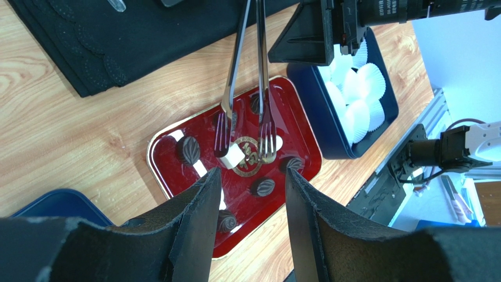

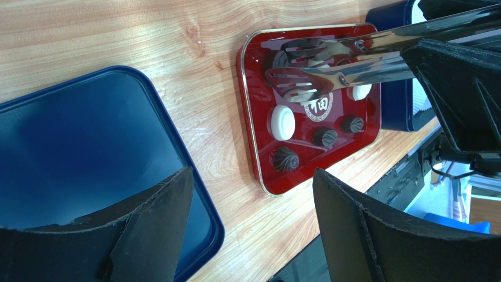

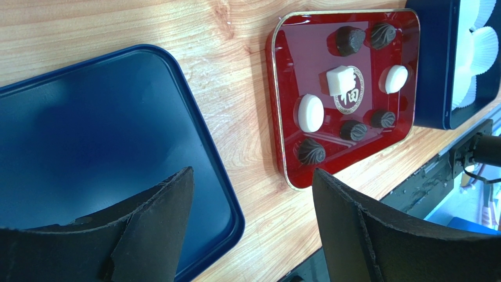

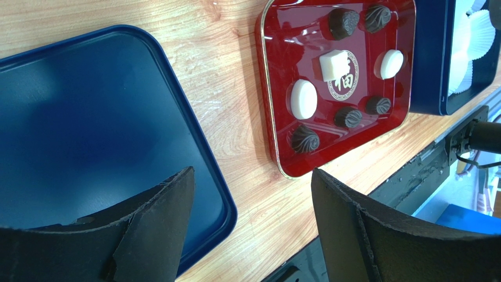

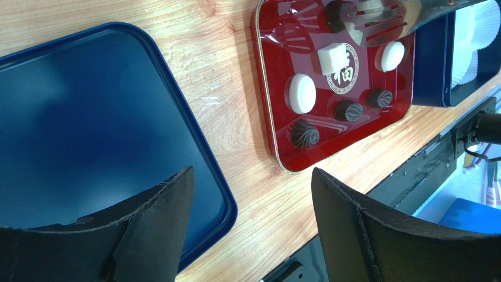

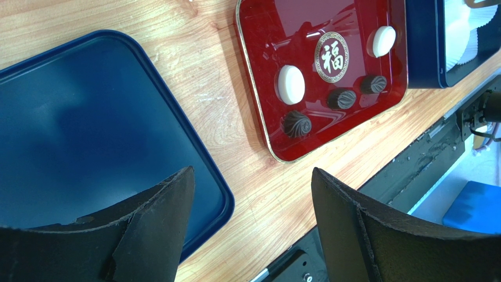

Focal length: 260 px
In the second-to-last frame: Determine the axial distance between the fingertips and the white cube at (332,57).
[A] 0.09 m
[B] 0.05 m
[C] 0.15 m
C
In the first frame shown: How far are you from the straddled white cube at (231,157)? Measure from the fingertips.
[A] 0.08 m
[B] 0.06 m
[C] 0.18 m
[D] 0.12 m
C
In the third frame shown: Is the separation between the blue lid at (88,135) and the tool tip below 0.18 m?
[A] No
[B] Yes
B
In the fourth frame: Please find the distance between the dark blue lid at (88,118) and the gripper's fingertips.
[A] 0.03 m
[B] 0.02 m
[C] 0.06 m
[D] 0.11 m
D
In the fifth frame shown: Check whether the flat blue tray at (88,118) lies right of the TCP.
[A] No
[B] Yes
A
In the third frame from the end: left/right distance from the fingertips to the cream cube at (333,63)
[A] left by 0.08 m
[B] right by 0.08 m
B
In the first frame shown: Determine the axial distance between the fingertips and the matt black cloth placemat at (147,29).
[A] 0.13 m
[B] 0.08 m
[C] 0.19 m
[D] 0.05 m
C
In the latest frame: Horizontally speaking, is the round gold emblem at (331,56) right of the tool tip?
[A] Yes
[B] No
A
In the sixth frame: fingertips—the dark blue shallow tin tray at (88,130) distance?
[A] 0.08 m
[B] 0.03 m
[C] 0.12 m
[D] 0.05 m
C
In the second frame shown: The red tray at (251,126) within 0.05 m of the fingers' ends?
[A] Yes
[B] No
B
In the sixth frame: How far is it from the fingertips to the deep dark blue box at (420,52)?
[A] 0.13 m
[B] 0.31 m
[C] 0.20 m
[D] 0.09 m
B
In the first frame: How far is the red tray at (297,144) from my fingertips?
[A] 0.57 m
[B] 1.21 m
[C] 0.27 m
C
